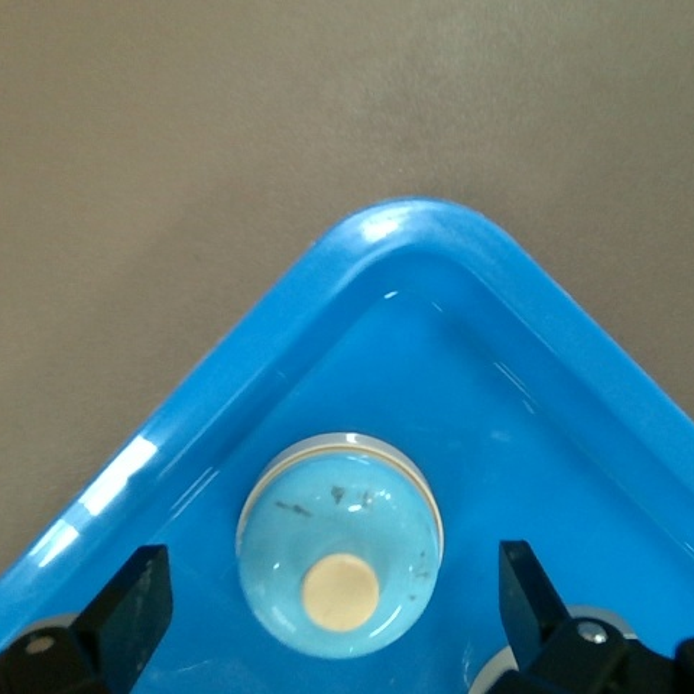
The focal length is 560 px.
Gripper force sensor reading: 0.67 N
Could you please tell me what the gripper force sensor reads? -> 0.67 N
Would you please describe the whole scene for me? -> A glossy blue tray with a rounded corner rests on a plain brownish-grey surface. Inside it is a round, light blue object with a cream-coloured circle on it and a pale rim. Black gripper fingers reach in from the two lower corners of the view.
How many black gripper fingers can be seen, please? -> Two gripper fingers.
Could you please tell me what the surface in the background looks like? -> It is a plain, brownish-grey surface.
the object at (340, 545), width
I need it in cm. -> Approximately 5.8cm
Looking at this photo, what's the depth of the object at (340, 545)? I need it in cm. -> Approximately 14.9cm
